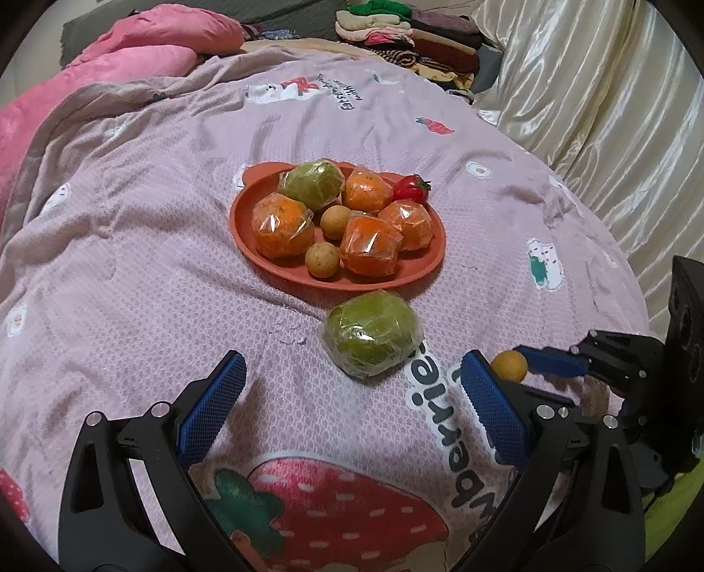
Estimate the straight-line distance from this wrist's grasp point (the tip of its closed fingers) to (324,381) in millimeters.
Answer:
23

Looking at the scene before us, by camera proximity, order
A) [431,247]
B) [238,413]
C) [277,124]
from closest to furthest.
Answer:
1. [238,413]
2. [431,247]
3. [277,124]

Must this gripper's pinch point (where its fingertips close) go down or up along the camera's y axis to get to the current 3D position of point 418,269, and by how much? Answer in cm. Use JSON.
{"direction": "up", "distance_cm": 4.3}

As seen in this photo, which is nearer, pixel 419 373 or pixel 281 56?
pixel 419 373

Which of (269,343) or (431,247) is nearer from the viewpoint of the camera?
(269,343)

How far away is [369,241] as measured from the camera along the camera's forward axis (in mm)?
162

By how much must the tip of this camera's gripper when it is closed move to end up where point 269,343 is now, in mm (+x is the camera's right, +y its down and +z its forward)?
(-44, -1, 9)

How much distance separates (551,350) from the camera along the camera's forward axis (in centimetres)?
14.7

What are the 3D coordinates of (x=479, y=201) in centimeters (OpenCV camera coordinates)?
(13.1, -8.2, 24.8)

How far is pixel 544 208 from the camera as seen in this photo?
0.294 m

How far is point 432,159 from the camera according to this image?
278mm

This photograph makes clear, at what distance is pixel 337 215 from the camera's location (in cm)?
18.8

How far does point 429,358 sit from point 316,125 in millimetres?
279

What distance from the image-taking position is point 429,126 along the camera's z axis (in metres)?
0.360

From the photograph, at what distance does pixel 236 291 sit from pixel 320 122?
244mm

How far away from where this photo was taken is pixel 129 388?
0.098 metres

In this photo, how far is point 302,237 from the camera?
0.551 feet

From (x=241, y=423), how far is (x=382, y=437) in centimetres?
7.2

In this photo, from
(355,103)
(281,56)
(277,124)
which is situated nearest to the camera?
(277,124)

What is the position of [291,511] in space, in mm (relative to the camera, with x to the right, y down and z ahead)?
(-29, 110, 93)

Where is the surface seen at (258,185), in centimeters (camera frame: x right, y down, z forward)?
(-7.3, -7.5, 19.3)

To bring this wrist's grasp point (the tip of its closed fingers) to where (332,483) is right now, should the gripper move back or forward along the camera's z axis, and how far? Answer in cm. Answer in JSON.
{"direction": "back", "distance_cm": 2.4}

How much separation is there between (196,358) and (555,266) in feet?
1.012

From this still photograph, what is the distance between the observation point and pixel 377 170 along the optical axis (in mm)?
249

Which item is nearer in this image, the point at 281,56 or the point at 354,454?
the point at 354,454

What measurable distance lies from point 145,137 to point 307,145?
210mm

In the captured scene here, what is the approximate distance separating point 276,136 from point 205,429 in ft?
0.887
